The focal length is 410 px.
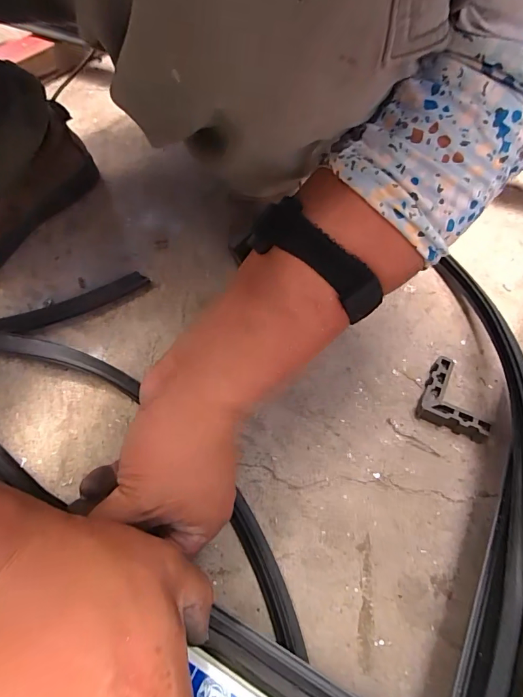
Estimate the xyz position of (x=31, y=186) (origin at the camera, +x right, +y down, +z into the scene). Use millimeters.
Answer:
(-249, -175, 447)

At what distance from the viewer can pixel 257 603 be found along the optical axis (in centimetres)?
28.7

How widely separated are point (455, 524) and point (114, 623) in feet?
0.829

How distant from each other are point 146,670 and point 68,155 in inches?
19.70

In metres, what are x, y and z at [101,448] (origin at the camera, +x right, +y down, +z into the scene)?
(-0.134, 0.084, 0.347)

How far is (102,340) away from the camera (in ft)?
1.328

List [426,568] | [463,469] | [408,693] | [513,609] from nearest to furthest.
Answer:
[513,609] < [408,693] < [426,568] < [463,469]

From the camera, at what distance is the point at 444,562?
0.296 m

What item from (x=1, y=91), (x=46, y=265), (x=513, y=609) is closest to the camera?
(x=513, y=609)

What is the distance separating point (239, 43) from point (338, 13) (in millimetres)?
32

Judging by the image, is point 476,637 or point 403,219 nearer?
point 403,219

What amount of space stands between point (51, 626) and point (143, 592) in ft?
0.114

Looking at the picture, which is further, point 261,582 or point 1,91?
point 1,91

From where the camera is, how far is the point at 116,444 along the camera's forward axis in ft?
1.144

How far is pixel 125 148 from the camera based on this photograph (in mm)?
578

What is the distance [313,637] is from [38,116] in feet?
1.637

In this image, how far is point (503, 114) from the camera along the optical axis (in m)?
0.186

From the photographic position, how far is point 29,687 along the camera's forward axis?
0.150 meters

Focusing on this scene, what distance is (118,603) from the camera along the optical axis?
6.64 inches

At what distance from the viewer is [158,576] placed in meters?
0.185

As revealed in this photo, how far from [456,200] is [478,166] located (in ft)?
0.056

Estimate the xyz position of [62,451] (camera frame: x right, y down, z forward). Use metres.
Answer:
(-0.167, 0.086, 0.347)

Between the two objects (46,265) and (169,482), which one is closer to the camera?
(169,482)
